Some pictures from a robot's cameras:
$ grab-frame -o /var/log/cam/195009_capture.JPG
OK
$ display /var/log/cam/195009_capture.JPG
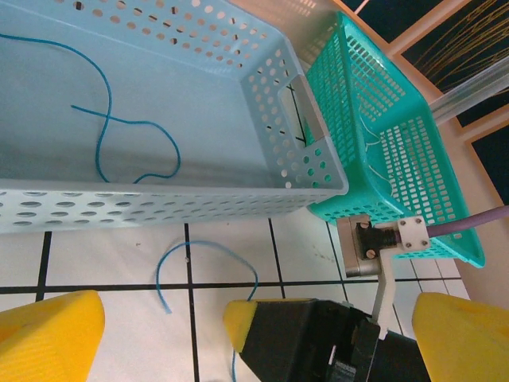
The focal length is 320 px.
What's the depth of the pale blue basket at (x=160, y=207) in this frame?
~20.2cm
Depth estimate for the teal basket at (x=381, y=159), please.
~57.6cm
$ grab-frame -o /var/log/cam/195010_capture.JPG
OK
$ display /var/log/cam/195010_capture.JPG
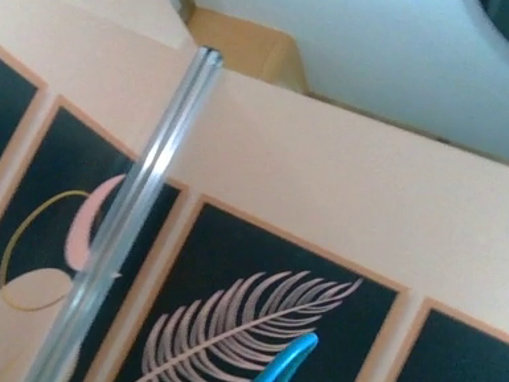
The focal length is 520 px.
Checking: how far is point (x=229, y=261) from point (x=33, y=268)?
~27.6cm
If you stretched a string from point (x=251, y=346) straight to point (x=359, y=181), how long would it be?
~27.7cm
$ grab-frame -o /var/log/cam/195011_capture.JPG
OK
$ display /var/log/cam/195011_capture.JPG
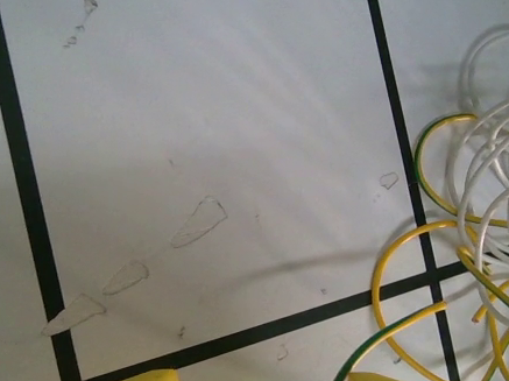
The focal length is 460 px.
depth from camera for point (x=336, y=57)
~13.0cm
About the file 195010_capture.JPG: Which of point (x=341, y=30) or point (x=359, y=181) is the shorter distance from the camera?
Point (x=359, y=181)
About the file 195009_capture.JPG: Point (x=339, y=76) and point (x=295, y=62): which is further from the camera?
Point (x=339, y=76)
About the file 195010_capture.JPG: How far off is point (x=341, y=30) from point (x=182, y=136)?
~216.0cm
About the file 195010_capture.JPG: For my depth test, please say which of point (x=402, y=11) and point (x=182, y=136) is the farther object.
Point (x=402, y=11)
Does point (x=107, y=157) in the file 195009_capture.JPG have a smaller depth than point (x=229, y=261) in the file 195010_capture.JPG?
Yes
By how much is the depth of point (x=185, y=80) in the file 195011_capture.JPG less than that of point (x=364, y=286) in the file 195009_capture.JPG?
28.1cm
